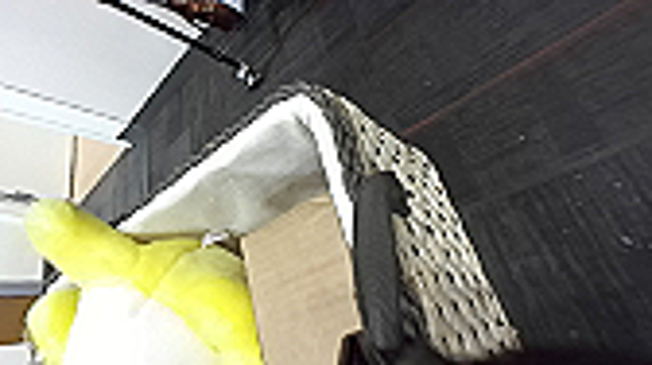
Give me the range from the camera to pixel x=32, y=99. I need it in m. Estimated at 1.727m.
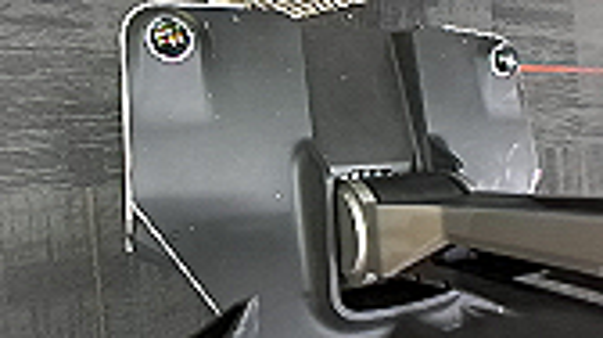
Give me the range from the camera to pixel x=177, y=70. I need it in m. Estimated at 0.386m.
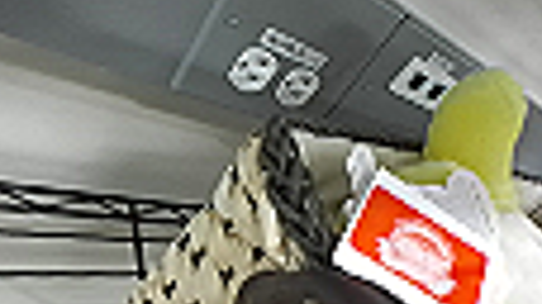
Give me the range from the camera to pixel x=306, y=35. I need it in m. Estimated at 0.313m.
